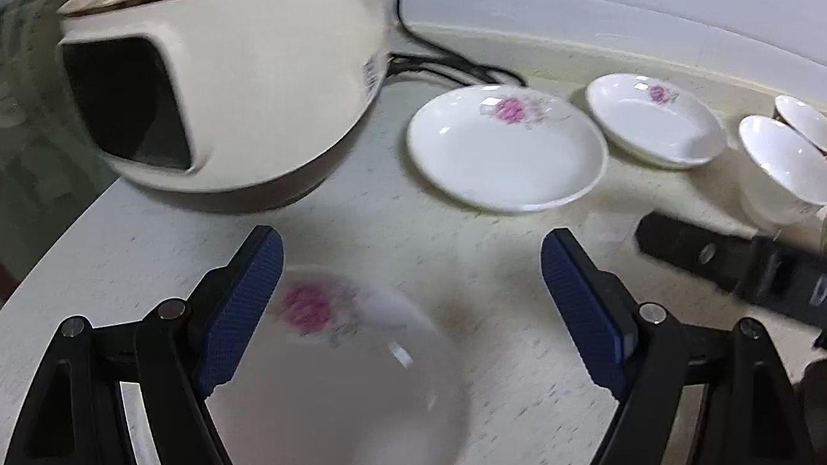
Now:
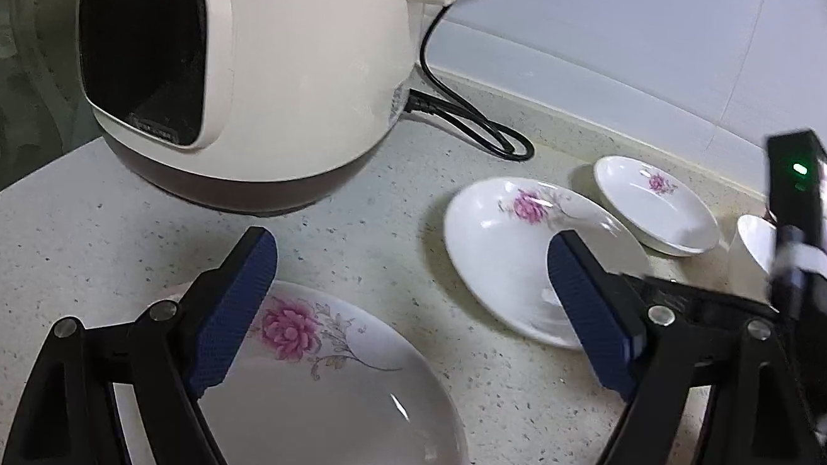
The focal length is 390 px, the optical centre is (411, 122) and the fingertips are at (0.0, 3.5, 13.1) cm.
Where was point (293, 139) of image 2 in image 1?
[278, 138]
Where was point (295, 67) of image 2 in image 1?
[258, 77]
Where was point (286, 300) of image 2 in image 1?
[300, 282]
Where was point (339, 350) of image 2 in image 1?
[352, 317]
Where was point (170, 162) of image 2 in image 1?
[178, 187]
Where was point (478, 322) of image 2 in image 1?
[481, 268]
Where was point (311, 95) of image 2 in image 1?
[280, 96]
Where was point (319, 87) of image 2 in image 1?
[285, 87]
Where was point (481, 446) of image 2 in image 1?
[493, 386]
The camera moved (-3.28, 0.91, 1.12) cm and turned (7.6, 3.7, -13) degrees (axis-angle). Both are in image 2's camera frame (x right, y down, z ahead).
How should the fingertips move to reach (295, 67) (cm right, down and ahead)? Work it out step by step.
Same point in image 1: (258, 77)
Lens distortion: too large to triangulate
Depth by eye ≈ 17.6 cm
Right of the camera ≈ -5.4 cm
Down from the camera ≈ -2.6 cm
From the fingertips = (right, down, depth) - fingertips = (-5.4, -2.6, 17.6) - (0.0, 3.5, 13.1) = (-5.4, -6.1, 4.5) cm
Between the fingers? no
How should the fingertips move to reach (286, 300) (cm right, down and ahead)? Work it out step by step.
Same point in image 1: (300, 282)
Lens distortion: large, but it has little effect on this depth
Without the rotation = (300, 282) rotated by (-7.6, -3.7, 13) degrees = (222, 315)
Disparity in x = 222 - 286 = -64 px
Pixels from centre = 222 - 411 = -189 px
Depth = (focal length * move right - pixels from centre * move ahead) / disparity = (390 * (-3.28) - (-189) * 1.12) / (-64) = (-1279.2 - (-211.68)) / (-64) = -1067.52 / (-64) = 16.7 cm
Right of the camera ≈ -6.0 cm
Down from the camera ≈ 8.6 cm
From the fingertips = (right, down, depth) - fingertips = (-6.0, 8.6, 16.7) - (0.0, 3.5, 13.1) = (-6.0, 5.1, 3.6) cm
Between the fingers? no
